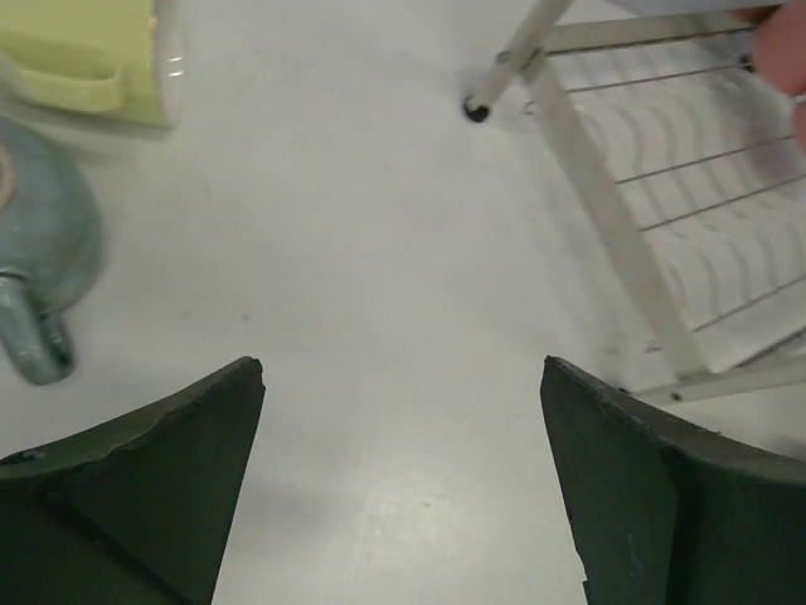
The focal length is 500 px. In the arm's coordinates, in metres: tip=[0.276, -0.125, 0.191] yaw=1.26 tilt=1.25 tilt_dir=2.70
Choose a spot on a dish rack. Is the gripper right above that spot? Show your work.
Dish rack: pixel (673, 141)
Where the gripper would land: (306, 425)
Gap right in the picture ~ 0.302 m
Gap up in the picture ~ 0.261 m
Picture right, in the arm's axes = (cos(yaw), sin(yaw)) = (cos(1.26), sin(1.26)) = (0.306, 0.952)
Picture up, in the arm's axes = (-sin(yaw), cos(yaw)) = (-0.952, 0.306)
Move = gap right * picture right + gap up * picture up = 0.302 * (0.306, 0.952) + 0.261 * (-0.952, 0.306) = (-0.156, 0.367) m
Target = tip + move = (0.276, -0.125) + (-0.156, 0.367) = (0.120, 0.242) m
Length of the move = sqrt((-0.156)**2 + 0.367**2) = 0.399 m
Lined up (within 0.02 m)? 0.399 >= 0.02, so no
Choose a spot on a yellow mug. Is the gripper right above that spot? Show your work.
Yellow mug: pixel (105, 57)
Where the gripper would land: (306, 425)
Gap right in the picture ~ -0.131 m
Gap up in the picture ~ 0.171 m
Picture right, in the arm's axes = (cos(yaw), sin(yaw)) = (cos(1.26), sin(1.26)) = (0.306, 0.952)
Picture up, in the arm's axes = (-sin(yaw), cos(yaw)) = (-0.952, 0.306)
Move = gap right * picture right + gap up * picture up = -0.131 * (0.306, 0.952) + 0.171 * (-0.952, 0.306) = (-0.203, -0.072) m
Target = tip + move = (0.276, -0.125) + (-0.203, -0.072) = (0.073, -0.197) m
Length of the move = sqrt((-0.203)**2 + (-0.072)**2) = 0.215 m
Lined up (within 0.02 m)? 0.215 >= 0.02, so no
